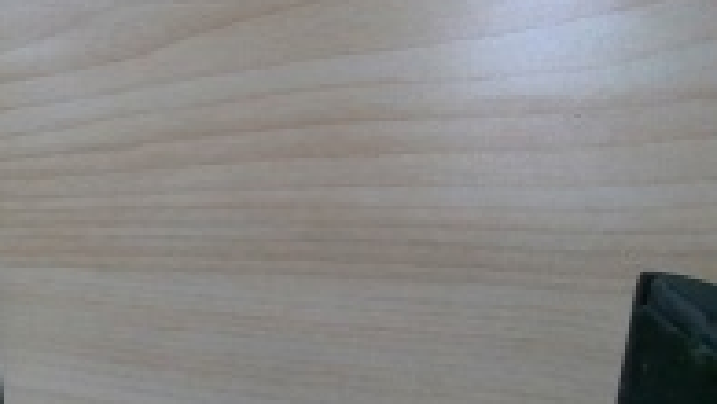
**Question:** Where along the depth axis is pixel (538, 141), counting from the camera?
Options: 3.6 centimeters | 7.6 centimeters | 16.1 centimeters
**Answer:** 16.1 centimeters

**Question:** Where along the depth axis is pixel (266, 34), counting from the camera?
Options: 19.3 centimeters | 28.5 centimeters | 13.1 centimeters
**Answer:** 19.3 centimeters

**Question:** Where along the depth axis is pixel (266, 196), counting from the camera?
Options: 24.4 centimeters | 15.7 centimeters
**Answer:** 15.7 centimeters

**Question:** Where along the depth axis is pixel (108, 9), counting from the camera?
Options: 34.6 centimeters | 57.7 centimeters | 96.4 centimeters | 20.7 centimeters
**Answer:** 20.7 centimeters

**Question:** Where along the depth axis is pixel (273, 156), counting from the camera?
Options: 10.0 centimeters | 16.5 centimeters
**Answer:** 16.5 centimeters

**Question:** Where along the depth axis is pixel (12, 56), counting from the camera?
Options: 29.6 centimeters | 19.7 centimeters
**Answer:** 19.7 centimeters

